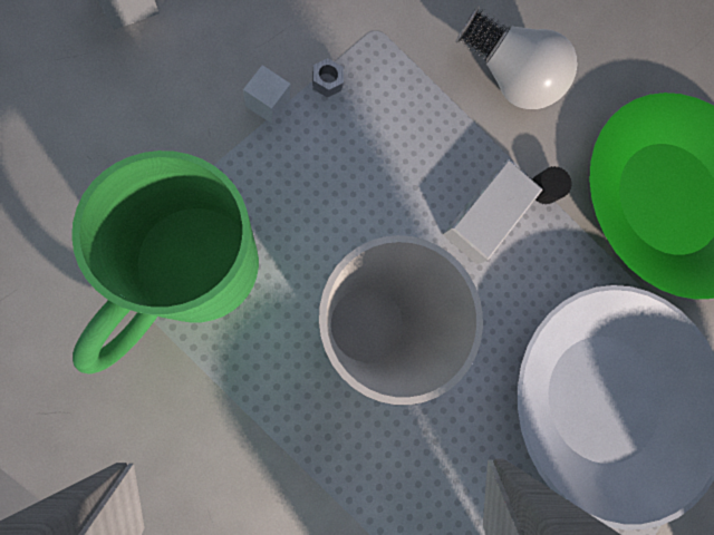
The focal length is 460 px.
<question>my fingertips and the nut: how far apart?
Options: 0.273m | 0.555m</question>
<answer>0.273m</answer>
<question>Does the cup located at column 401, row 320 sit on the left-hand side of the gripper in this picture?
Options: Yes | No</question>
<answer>No</answer>
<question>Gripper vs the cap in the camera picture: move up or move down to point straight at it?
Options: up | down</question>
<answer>up</answer>
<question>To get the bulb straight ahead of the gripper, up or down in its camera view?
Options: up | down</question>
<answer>up</answer>
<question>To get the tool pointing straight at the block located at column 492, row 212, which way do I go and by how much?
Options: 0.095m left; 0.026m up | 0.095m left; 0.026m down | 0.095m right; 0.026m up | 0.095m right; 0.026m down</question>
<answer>0.095m right; 0.026m up</answer>
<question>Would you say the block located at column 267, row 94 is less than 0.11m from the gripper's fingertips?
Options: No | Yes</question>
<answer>No</answer>
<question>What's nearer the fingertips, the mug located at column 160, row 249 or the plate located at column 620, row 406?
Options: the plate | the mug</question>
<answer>the mug</answer>
